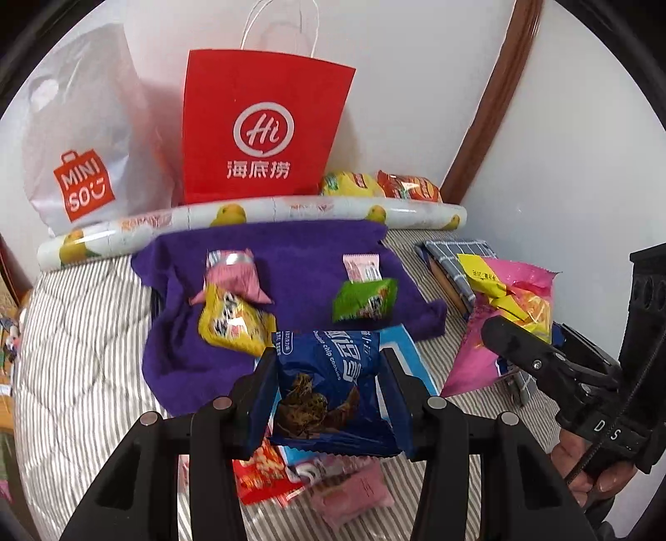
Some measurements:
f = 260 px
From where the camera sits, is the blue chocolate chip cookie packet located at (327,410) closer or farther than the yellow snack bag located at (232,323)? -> closer
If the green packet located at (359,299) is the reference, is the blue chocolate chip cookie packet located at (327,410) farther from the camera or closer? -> closer
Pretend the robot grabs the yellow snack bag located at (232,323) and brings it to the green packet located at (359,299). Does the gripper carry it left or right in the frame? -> right
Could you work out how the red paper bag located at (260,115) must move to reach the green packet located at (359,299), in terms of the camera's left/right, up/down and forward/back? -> 5 in to the right, 10 in down, 1 in forward
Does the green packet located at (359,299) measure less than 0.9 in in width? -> no
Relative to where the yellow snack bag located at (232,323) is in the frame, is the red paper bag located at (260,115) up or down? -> up
